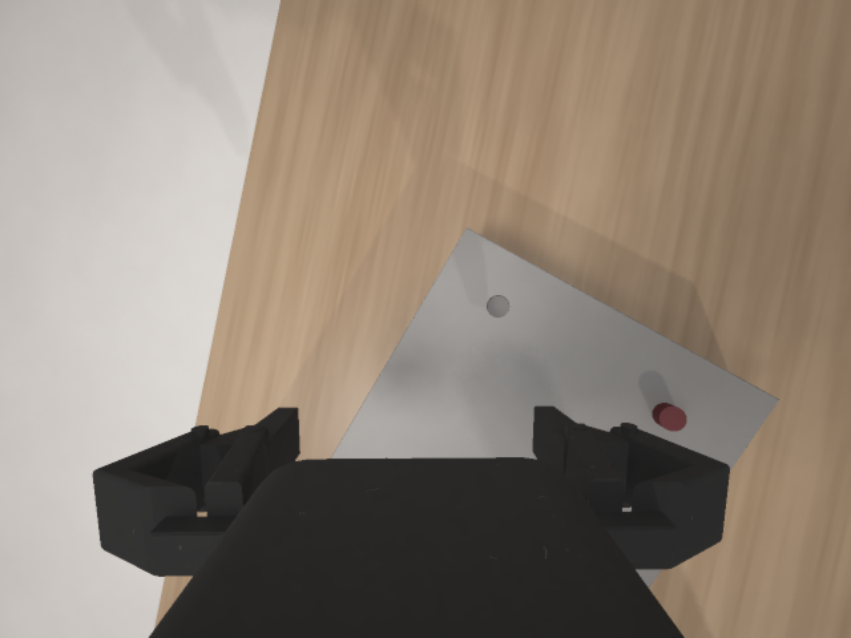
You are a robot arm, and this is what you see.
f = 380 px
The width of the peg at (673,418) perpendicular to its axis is 10 mm.
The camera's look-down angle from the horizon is 79 deg.
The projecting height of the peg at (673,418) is 8 mm.
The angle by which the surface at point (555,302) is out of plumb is 90 deg.
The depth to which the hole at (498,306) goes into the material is 7 mm.
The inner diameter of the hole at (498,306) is 10 mm.
